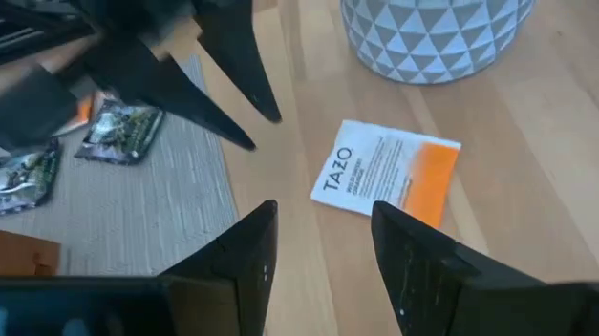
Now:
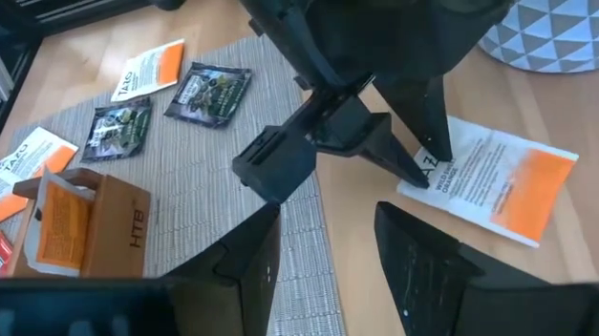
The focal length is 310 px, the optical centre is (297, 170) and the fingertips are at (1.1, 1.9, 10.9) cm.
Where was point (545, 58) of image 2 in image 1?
[410, 71]
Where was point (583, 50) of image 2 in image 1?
[435, 62]
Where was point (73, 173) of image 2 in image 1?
out of view
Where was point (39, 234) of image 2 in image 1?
out of view
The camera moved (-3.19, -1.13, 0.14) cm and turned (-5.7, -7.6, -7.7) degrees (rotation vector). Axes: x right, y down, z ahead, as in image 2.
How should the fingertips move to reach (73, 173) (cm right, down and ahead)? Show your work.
Match in image 1: out of view, so can't triangulate
Depth by eye: about 22.4 cm
Right of the camera: about -16.4 cm
Down from the camera: about 0.2 cm
From the fingertips = (right, down, depth) - fingertips = (-16.4, 0.2, 22.4) - (1.1, 1.9, 10.9) = (-17.5, -1.7, 11.5) cm
Would closing now pinch that exact spot? no
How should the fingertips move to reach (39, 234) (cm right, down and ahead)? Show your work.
Match in image 1: out of view, so can't triangulate
Depth by eye: about 18.3 cm
Right of the camera: about -15.4 cm
Down from the camera: about 3.8 cm
From the fingertips = (right, down, depth) - fingertips = (-15.4, 3.8, 18.3) - (1.1, 1.9, 10.9) = (-16.5, 1.9, 7.4) cm
Would closing now pinch that exact spot? no
